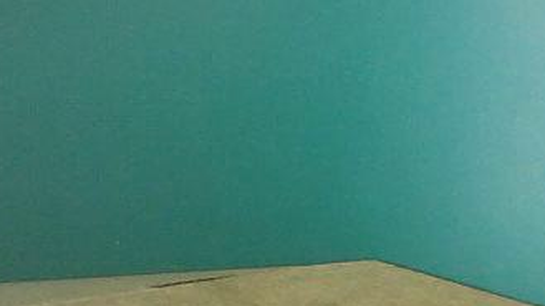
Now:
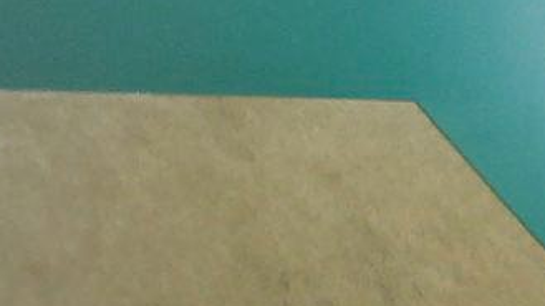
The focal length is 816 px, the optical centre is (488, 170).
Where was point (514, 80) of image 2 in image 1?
[464, 245]
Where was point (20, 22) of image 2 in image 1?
[9, 172]
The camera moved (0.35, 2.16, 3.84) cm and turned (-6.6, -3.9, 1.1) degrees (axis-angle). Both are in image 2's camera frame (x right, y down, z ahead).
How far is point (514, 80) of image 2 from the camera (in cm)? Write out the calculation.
In image 1: (464, 245)
Lens distortion: small
Without the rotation = (464, 245) rotated by (6.6, 3.9, -1.1) degrees = (520, 151)
Disparity in y = 151 - 80 = 71 px
Pixels from centre = 151 - 170 = -19 px
Depth = (focal length × move down - pixels from centre × move ahead) / disparity = (816 × 2.16 - (-19) × 3.84) / 71 = (1762.56 - (-72.96)) / 71 = 1835.52 / 71 = 25.9 cm
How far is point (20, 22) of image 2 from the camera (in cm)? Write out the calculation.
In image 1: (9, 172)
Lens distortion: too large to triangulate
Estimated depth ≈ 32.3 cm
